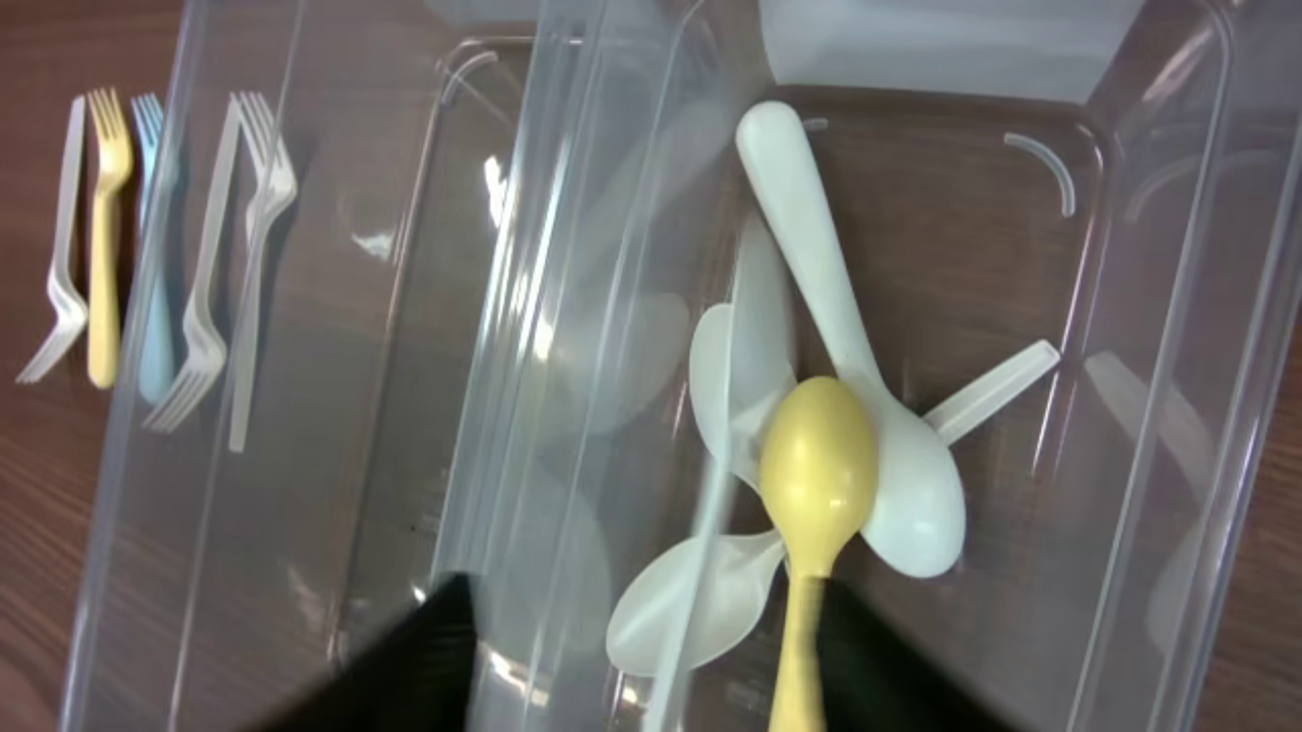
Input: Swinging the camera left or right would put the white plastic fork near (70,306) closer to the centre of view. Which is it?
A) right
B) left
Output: B) left
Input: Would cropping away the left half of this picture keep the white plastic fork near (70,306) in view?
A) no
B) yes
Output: A) no
